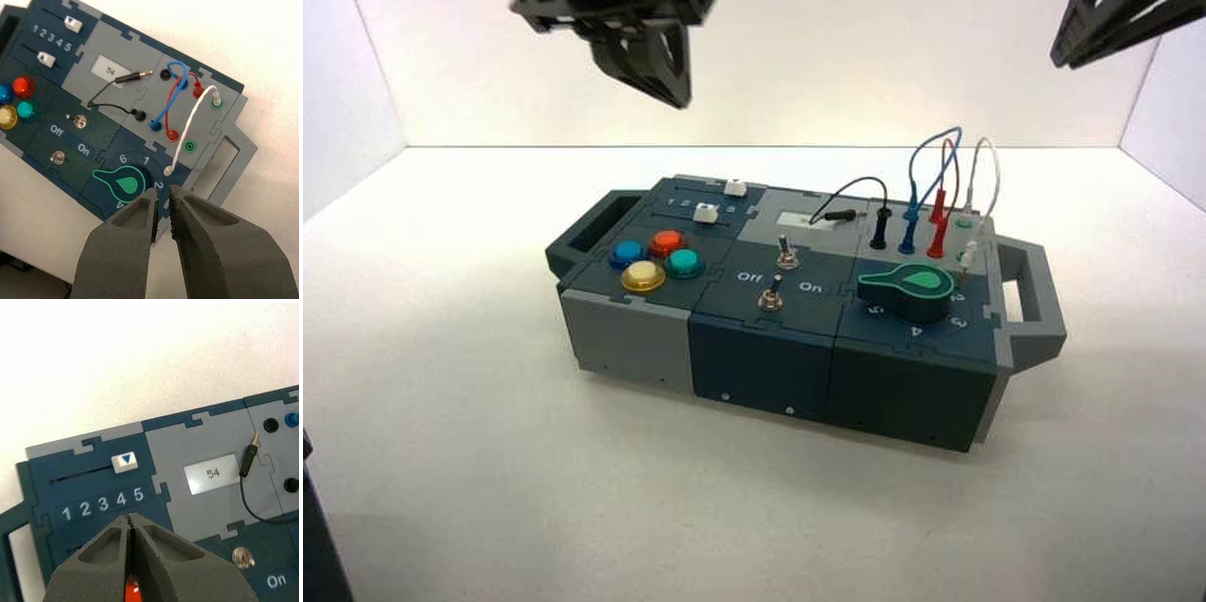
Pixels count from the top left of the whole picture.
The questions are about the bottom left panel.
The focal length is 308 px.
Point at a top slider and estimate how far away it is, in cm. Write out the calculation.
Location: (124, 462)
Edge pixels: (112, 466), (135, 459)
Size in the image = sqrt((135 - 112)^2 + (466 - 459)^2) = 24 px
Actual size ≈ 1.9 cm
Distance from the camera = focal length * actual size / size in the image = 308 * 1.9 / 24 = 24.4 cm
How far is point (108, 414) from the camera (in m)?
0.350
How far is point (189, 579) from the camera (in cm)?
7.7
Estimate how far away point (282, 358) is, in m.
0.389
